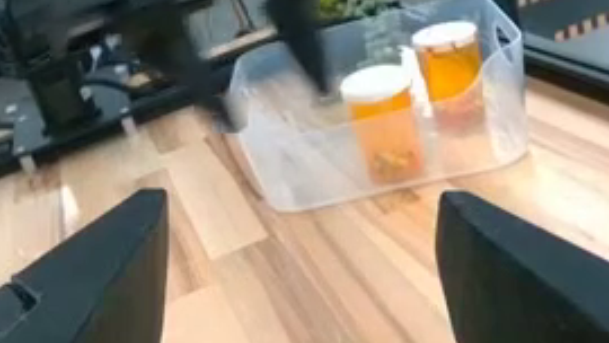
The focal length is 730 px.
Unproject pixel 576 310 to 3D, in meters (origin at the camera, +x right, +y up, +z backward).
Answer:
(0.026, -0.013, -0.074)

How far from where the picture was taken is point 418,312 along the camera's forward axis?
1.283 ft

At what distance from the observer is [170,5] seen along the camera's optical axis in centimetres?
36.1

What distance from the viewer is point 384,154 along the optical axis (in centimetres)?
49.0

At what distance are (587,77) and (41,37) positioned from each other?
390 mm

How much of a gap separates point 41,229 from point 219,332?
0.249m

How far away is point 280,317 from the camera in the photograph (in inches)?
16.35

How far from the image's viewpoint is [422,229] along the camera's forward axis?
0.455m

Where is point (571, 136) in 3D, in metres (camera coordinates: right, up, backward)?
(0.178, 0.025, -0.505)

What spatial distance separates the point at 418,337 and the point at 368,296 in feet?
0.147

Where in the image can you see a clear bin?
(305,156)

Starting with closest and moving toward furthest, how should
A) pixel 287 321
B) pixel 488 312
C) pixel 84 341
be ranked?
pixel 84 341, pixel 488 312, pixel 287 321

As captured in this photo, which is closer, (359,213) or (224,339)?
(224,339)

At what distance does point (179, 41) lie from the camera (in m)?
0.377

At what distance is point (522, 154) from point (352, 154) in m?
0.111

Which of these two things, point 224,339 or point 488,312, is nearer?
point 488,312

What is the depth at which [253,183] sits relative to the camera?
0.567m

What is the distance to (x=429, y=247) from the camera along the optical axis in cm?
43.7
